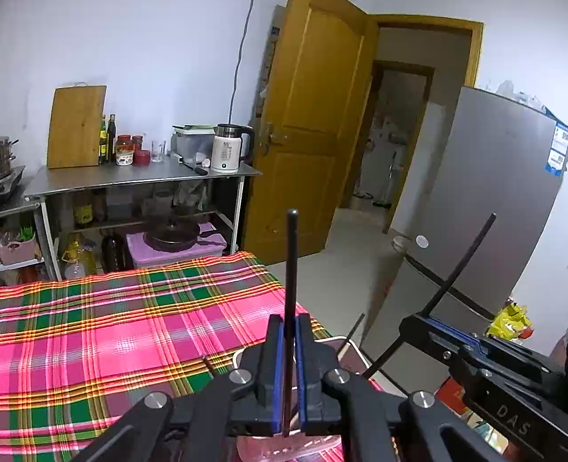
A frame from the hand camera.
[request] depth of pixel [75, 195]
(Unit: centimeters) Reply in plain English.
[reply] The depth is 112.4 cm.
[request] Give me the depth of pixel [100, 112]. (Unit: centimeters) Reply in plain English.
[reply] Approximately 109.5 cm.
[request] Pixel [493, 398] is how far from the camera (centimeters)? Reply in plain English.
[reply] Pixel [493, 398] sits about 7.7 cm away.
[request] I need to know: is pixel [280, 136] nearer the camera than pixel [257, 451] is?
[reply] no
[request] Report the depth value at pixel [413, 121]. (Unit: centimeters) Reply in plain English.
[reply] Depth: 310.6 cm.
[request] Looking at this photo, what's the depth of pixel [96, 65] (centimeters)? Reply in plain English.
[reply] It's roughly 99.8 cm from the lens.
